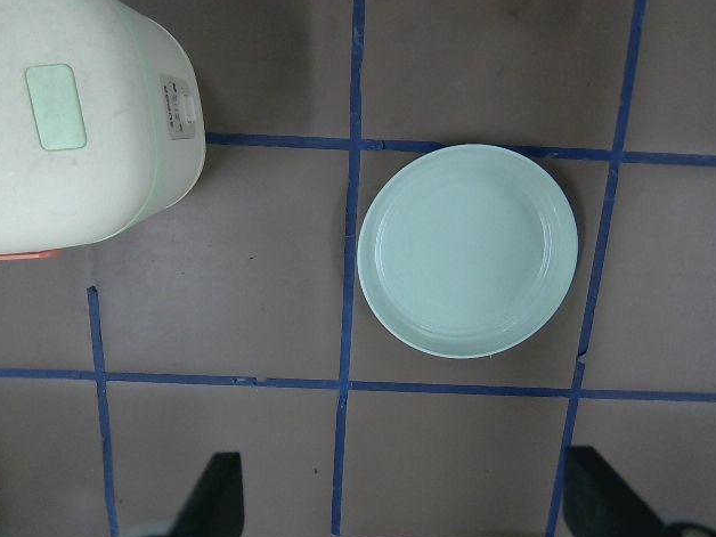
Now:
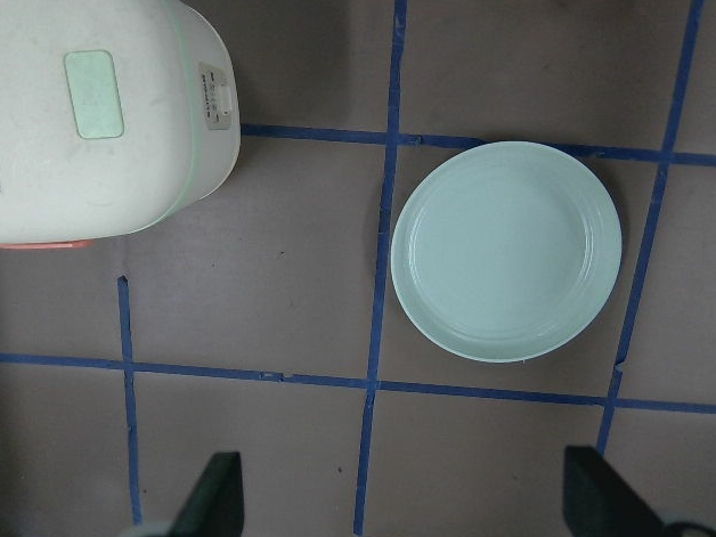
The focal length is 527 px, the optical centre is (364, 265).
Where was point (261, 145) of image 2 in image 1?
[227, 153]
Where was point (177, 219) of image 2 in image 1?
[145, 228]
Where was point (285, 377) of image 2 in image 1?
[258, 382]
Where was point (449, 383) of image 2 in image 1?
[419, 381]
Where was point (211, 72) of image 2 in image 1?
[173, 83]
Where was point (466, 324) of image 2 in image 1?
[433, 322]
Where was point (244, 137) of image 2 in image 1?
[209, 145]
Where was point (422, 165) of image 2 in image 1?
[385, 170]
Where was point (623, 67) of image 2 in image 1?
[572, 72]
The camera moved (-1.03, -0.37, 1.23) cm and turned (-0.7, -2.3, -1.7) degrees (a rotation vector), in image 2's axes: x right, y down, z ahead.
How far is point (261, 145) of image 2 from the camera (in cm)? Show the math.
In image 1: (227, 153)
Lens distortion: small
Without the rotation = (227, 153) rotated by (0.7, 2.3, 1.7) degrees = (252, 144)
Disparity in x = 252 - 261 = -9 px, too small to triangulate
Estimated depth: about 47.1 cm
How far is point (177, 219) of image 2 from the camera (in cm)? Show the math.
In image 1: (145, 228)
Lens distortion: small
Without the rotation = (145, 228) rotated by (0.7, 2.3, 1.7) degrees = (170, 216)
Disparity in x = 170 - 177 = -7 px, too small to triangulate
Estimated depth: about 49.2 cm
